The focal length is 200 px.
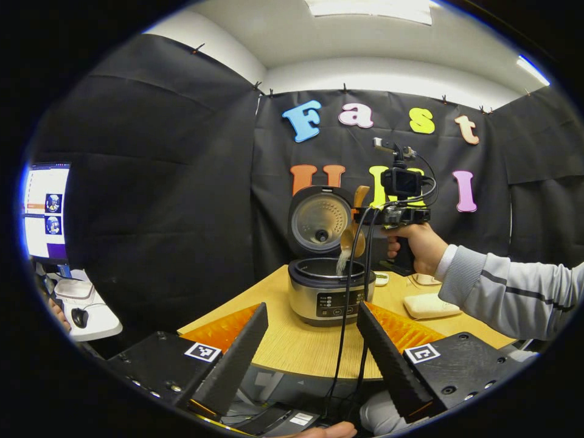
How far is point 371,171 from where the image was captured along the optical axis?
98.9 cm

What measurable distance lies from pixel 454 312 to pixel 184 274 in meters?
1.036

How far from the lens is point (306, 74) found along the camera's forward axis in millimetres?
1147

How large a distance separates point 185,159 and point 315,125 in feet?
2.555

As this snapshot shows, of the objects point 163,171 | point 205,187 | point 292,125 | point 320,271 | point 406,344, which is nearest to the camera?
point 406,344

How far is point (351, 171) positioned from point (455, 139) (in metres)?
0.762

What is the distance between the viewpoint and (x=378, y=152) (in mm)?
980

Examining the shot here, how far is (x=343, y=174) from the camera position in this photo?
1.024 metres

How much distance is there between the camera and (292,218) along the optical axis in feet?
1.939

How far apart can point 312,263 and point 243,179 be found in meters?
0.730

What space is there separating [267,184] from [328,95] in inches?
31.64

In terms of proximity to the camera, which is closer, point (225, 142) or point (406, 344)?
point (406, 344)

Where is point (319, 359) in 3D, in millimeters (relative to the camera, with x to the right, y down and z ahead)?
(40, 315, 287)

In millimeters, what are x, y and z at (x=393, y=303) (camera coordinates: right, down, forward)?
(314, 313, 505)

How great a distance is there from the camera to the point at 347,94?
39.90 inches

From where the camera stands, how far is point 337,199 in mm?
583

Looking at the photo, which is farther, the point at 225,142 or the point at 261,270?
the point at 261,270

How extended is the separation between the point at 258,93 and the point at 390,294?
4.972 feet

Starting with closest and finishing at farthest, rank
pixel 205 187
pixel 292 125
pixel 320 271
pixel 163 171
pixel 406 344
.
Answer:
pixel 406 344 → pixel 320 271 → pixel 163 171 → pixel 205 187 → pixel 292 125

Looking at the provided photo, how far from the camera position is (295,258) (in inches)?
42.73

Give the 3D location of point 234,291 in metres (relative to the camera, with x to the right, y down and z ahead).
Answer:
(-0.341, 0.464, 1.009)

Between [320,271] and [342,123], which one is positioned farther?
[342,123]

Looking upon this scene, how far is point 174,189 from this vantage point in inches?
28.74
